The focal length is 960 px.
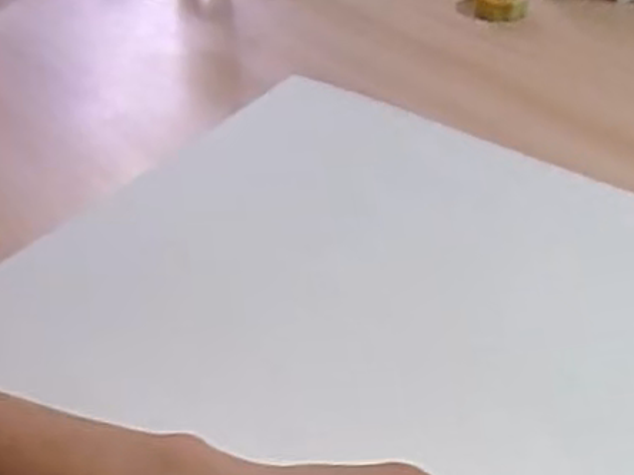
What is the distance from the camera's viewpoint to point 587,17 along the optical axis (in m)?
1.113

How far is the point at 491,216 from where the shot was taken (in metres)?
0.602

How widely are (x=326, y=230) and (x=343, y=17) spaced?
611mm

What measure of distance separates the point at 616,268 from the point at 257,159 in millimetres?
243

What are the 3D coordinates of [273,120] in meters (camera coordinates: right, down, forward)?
(-0.030, -0.084, 0.683)

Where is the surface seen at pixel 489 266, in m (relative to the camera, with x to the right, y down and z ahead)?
(0.106, 0.017, 0.583)

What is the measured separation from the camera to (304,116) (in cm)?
68.7

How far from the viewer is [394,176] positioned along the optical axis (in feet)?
2.047

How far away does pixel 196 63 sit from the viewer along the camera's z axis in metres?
1.045

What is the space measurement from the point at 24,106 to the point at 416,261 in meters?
0.551

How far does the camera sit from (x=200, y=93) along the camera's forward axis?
0.990 metres

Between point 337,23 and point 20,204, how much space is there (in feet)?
1.533

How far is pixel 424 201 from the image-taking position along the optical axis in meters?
0.612

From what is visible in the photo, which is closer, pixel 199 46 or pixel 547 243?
pixel 547 243

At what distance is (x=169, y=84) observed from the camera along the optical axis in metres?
1.012

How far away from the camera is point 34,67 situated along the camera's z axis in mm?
1033

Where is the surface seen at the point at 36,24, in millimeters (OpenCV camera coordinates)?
(-324, -248, 1117)

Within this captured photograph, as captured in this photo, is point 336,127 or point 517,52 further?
point 517,52

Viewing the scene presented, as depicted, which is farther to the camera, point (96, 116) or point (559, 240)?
point (96, 116)

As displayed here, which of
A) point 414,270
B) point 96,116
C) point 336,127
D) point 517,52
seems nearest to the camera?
point 414,270

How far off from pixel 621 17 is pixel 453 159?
1.947ft

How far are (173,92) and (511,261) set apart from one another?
1.700 ft

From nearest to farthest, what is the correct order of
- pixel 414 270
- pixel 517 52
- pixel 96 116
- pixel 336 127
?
pixel 414 270 → pixel 336 127 → pixel 96 116 → pixel 517 52
